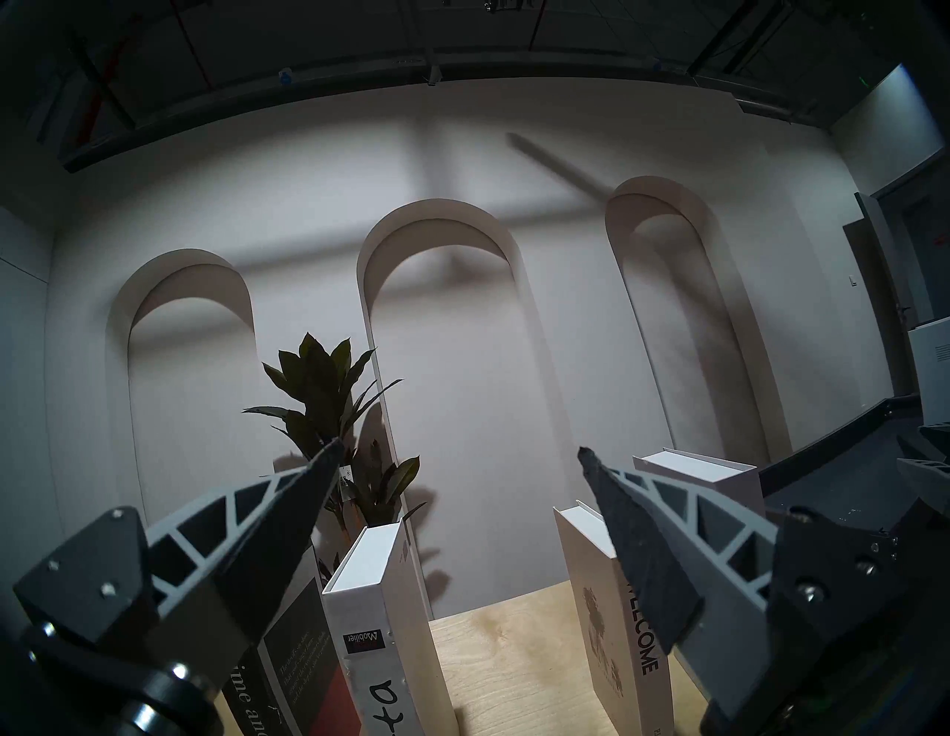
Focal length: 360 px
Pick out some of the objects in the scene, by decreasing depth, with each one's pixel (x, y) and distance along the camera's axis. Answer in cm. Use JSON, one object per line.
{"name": "green potted plant", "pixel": [376, 490], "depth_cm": 143.2}
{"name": "green potted plant", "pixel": [323, 382], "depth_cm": 125.4}
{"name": "white book", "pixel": [629, 667], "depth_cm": 23.7}
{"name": "white book", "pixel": [374, 607], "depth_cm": 21.7}

